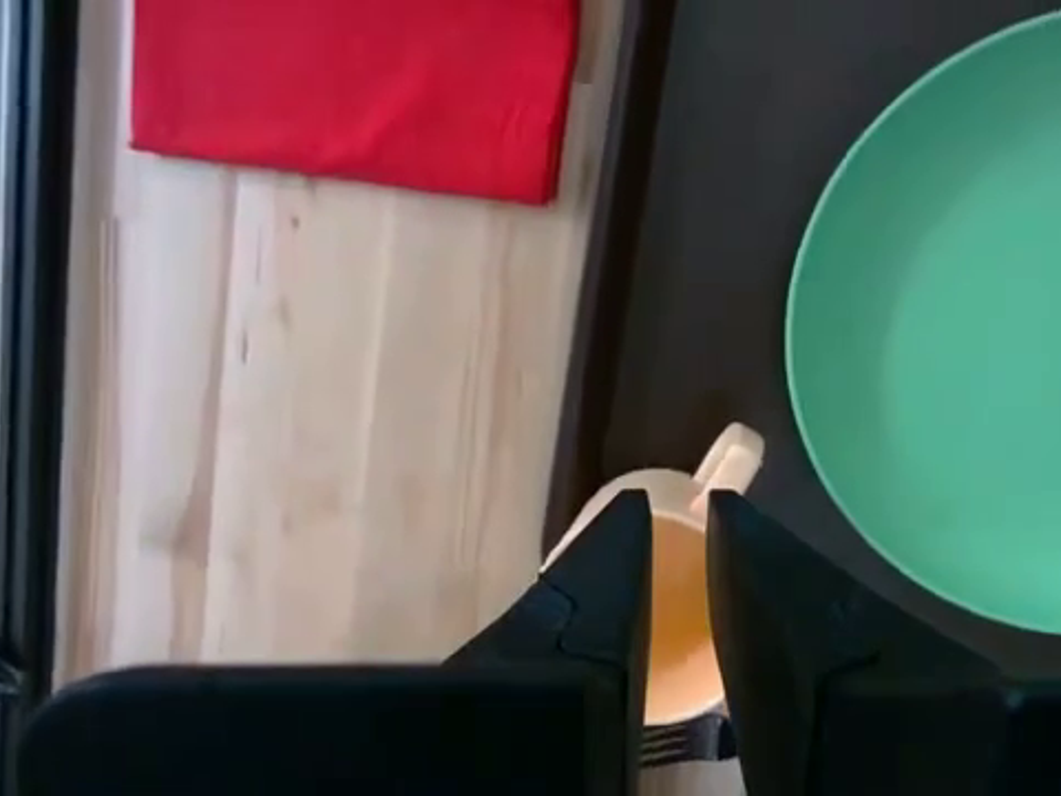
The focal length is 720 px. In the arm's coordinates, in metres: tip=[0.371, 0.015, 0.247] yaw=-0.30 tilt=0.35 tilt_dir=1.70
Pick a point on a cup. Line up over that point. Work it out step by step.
Cup: pixel (684, 684)
Where the gripper would land: (719, 426)
Gap right in the image ≈ -0.013 m
Gap up in the image ≈ -0.097 m
Image right, in the arm's axes = (cos(yaw), sin(yaw)) = (cos(-0.30), sin(-0.30)) = (0.955, -0.296)
Image up, in the arm's axes = (-sin(yaw), cos(yaw)) = (0.296, 0.955)
Move = gap right × image right + gap up × image up = -0.013 × (0.955, -0.296) + (-0.097) × (0.296, 0.955) = (-0.041, -0.089) m
Goal = tip + move = (0.371, 0.015) + (-0.041, -0.089) = (0.330, -0.074) m
Distance to move = √((-0.041)² + (-0.089)²) = 0.098 m
Lined up already (within 0.02 m)? 0.098 ≥ 0.02, so no
